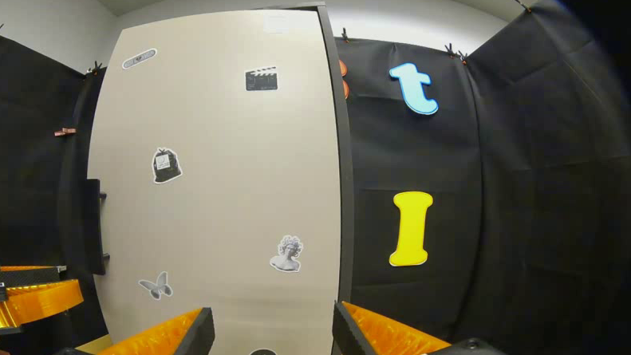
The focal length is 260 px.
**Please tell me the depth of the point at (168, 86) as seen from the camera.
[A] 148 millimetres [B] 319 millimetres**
[B]

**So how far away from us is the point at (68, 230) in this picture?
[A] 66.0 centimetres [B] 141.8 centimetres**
[A]

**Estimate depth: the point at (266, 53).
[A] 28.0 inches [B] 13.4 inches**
[B]

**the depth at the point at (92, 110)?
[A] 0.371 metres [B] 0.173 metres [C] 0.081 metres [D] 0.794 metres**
[D]

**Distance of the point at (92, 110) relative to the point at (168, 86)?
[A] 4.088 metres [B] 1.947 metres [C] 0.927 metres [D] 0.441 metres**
[C]

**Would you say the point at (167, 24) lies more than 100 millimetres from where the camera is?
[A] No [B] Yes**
[B]

